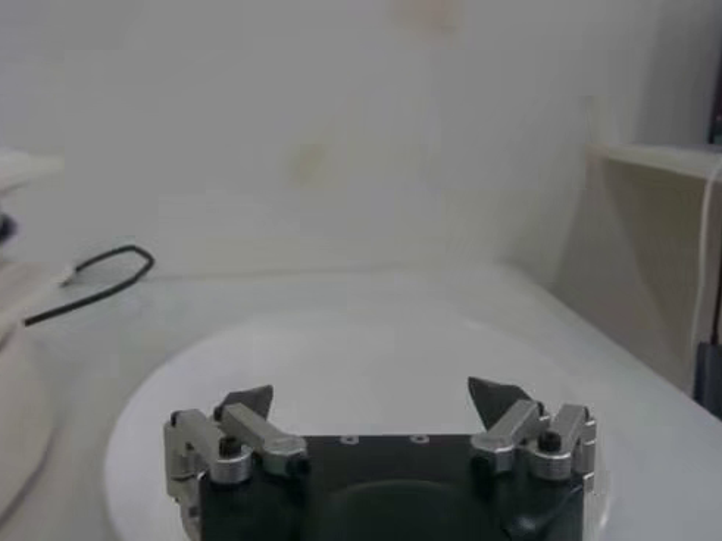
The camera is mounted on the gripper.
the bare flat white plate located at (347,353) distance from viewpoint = 0.431 m.
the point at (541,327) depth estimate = 0.503 m.
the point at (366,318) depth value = 0.501 m.
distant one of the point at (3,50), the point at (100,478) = The point at (3,50).
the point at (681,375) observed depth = 0.819 m.
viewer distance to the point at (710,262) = 0.529 m.
